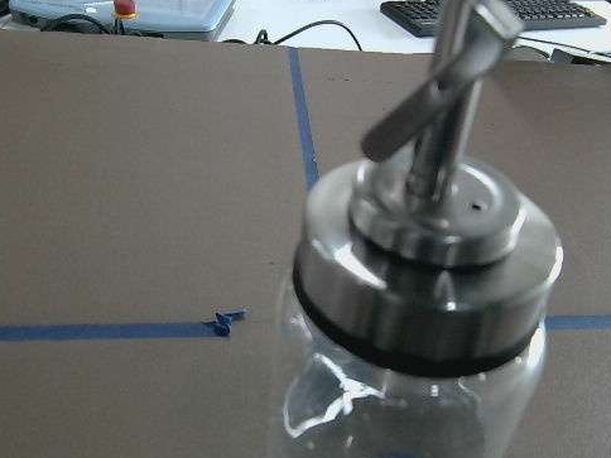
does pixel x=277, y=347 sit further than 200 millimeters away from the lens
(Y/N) Y
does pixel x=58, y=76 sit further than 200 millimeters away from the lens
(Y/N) Y
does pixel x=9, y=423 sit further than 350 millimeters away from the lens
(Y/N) N
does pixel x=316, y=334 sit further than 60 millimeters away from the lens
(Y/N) Y
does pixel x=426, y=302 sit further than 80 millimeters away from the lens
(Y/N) Y
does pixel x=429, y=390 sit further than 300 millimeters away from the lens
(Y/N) N
